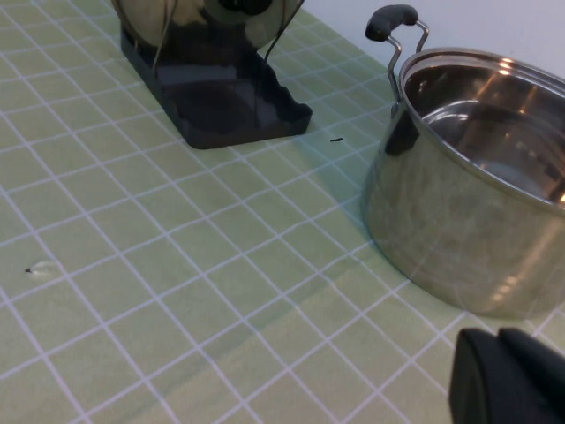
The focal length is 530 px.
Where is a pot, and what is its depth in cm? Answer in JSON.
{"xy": [463, 196], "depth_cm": 39.0}
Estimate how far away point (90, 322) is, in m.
0.361
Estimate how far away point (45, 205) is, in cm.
42.3
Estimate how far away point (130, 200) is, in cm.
44.9
